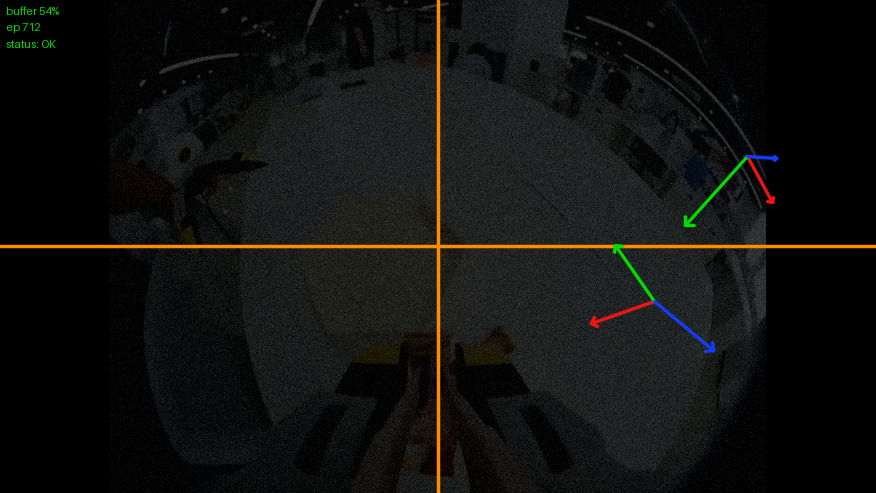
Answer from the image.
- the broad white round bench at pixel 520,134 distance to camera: 54.1 cm
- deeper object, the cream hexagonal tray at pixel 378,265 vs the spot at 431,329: the cream hexagonal tray at pixel 378,265
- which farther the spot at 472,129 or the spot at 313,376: the spot at 472,129
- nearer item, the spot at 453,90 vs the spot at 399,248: the spot at 399,248
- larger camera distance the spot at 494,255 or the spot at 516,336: the spot at 494,255
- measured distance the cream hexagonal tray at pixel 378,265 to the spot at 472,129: 45.8 cm
